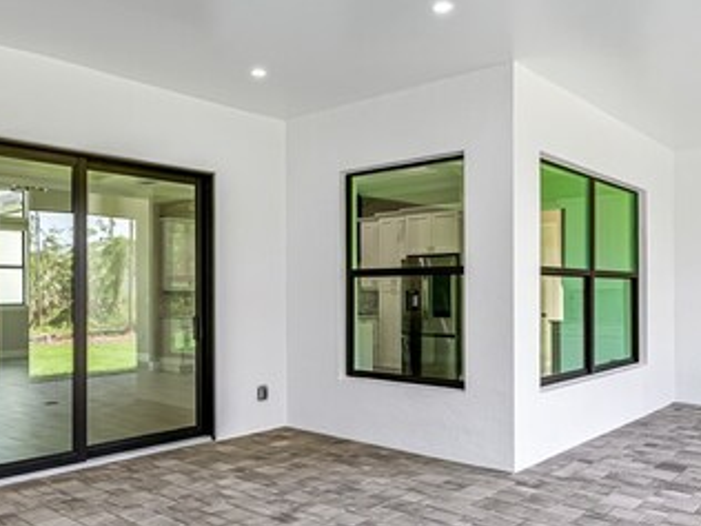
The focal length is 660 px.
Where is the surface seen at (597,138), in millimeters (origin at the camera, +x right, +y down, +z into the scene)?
(2216, -1104, 6075)

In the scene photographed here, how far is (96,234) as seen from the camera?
5.12 meters

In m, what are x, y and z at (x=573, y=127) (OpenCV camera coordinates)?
(1.86, -1.12, 5.65)

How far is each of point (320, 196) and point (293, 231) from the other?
46cm

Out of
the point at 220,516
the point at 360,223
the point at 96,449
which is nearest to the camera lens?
the point at 220,516

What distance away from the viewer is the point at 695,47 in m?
4.55

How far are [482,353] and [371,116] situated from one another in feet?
7.34

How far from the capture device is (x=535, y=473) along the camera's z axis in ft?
15.4

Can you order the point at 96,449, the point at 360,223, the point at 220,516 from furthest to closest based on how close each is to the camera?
the point at 360,223 > the point at 96,449 > the point at 220,516

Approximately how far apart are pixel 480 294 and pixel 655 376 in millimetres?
3327

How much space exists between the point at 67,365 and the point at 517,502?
10.9 ft

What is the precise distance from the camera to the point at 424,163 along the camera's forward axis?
5448 mm

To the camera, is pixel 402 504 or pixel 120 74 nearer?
pixel 402 504

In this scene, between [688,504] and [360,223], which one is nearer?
[688,504]

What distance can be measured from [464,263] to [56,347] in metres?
3.11

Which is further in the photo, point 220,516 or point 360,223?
point 360,223

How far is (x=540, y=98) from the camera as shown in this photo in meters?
5.18

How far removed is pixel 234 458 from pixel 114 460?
920 millimetres

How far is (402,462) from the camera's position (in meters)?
5.04

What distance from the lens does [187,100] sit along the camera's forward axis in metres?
5.63

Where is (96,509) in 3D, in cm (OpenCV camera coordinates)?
(-155, 150, 394)

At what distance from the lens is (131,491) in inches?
169

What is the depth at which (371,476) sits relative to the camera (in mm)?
4665
